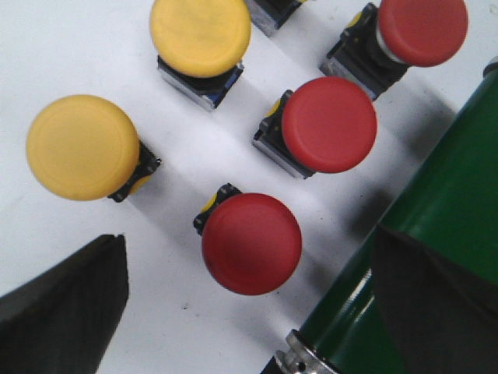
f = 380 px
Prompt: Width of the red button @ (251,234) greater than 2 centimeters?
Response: yes

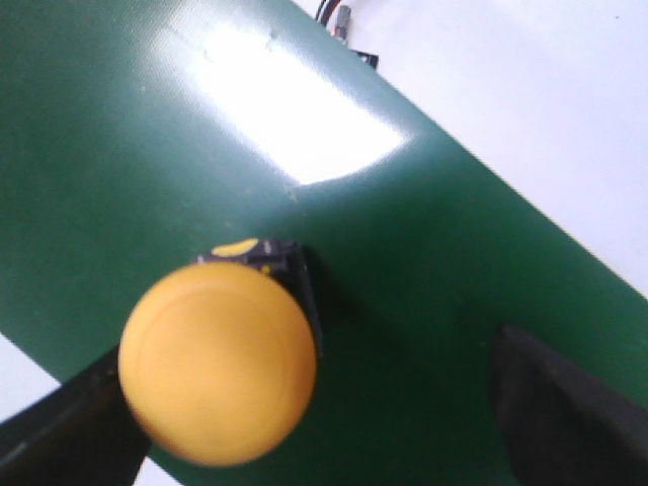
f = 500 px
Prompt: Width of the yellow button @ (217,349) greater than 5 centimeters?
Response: no

